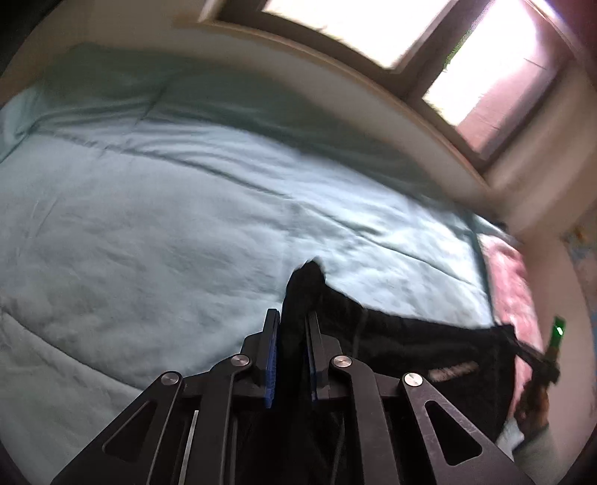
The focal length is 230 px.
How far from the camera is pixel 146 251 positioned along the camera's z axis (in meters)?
0.249

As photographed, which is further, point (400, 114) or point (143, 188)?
point (400, 114)

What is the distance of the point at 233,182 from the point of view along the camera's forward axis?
14.50 inches

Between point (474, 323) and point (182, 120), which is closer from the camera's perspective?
point (182, 120)

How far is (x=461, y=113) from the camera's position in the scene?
0.598 metres

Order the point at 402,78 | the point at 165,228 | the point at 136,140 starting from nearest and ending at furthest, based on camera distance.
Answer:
the point at 165,228 < the point at 136,140 < the point at 402,78

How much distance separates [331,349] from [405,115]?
697 millimetres

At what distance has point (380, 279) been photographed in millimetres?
433

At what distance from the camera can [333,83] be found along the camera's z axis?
1.545 feet

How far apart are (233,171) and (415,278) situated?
0.457m

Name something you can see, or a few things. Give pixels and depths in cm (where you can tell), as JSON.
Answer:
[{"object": "light blue quilted bedspread", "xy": [148, 223], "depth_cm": 26.7}, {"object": "black garment", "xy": [409, 347]}]

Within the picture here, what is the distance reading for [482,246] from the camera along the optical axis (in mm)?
698

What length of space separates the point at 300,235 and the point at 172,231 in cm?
20.6

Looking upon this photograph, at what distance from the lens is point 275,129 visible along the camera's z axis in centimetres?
48.2

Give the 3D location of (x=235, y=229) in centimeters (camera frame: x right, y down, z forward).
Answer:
(-8.5, -3.7, 32.9)

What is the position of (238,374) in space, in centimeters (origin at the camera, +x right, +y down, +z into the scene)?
(-1.8, 4.0, 6.9)

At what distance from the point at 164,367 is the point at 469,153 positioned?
117.5cm

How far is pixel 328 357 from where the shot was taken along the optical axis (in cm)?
8.1
